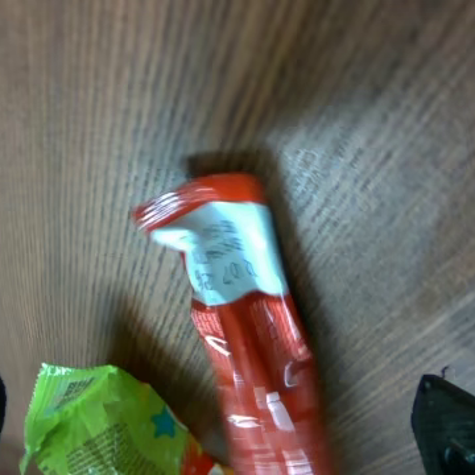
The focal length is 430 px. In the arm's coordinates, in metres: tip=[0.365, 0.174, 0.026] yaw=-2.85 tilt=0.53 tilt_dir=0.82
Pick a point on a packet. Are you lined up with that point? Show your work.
Packet: pixel (207, 219)
Where the gripper would land: (241, 333)
Error right in the image ≈ -0.013 m
Error up in the image ≈ 0.026 m
Image right, in the arm's axes = (cos(yaw), sin(yaw)) = (cos(-2.85), sin(-2.85)) = (-0.958, -0.287)
Image up, in the arm's axes = (-sin(yaw), cos(yaw)) = (0.287, -0.958)
Move = error right × image right + error up × image up = -0.013 × (-0.958, -0.287) + 0.026 × (0.287, -0.958) = (0.020, -0.021) m
Goal = tip + move = (0.365, 0.174) + (0.020, -0.021) = (0.385, 0.153) m
Length of the move = √(0.020² + (-0.021)²) = 0.029 m
Lined up (within 0.02 m)? 0.029 ≥ 0.02, so no
